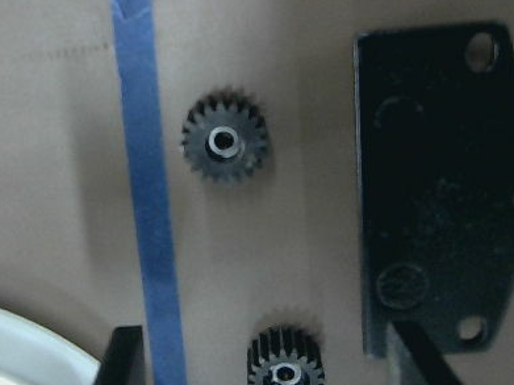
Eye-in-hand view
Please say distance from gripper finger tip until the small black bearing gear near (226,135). 59 mm
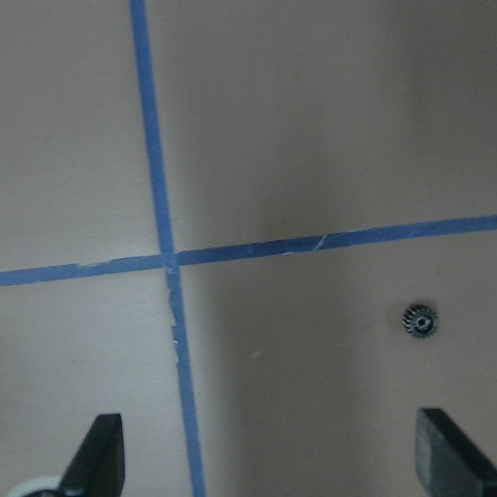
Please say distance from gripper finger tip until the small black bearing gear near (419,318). 206 mm
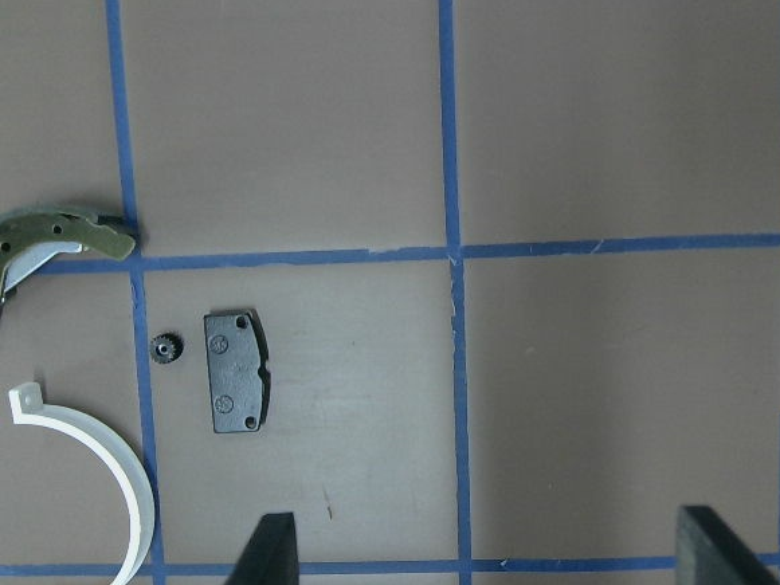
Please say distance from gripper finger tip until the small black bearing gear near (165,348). 372 mm
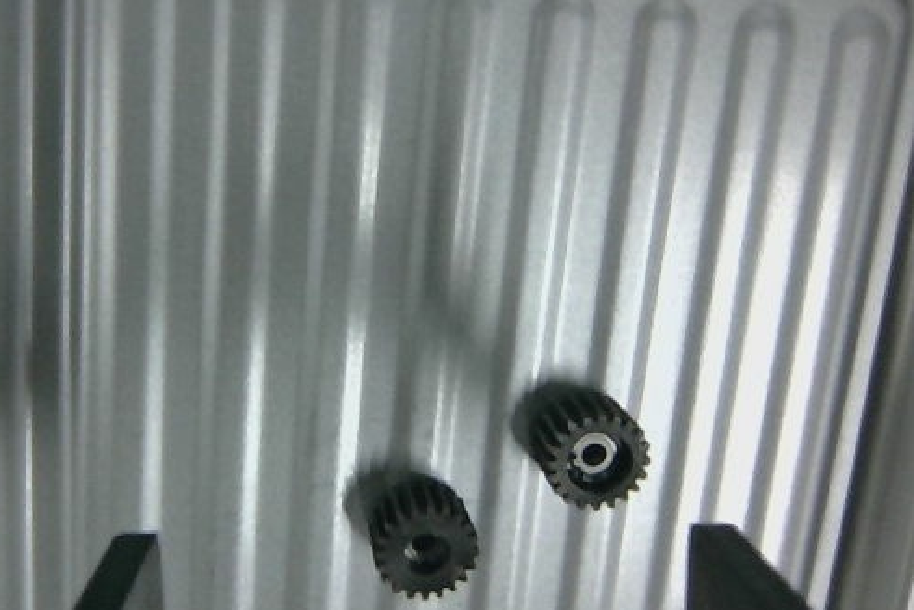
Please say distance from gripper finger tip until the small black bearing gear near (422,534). 18 mm
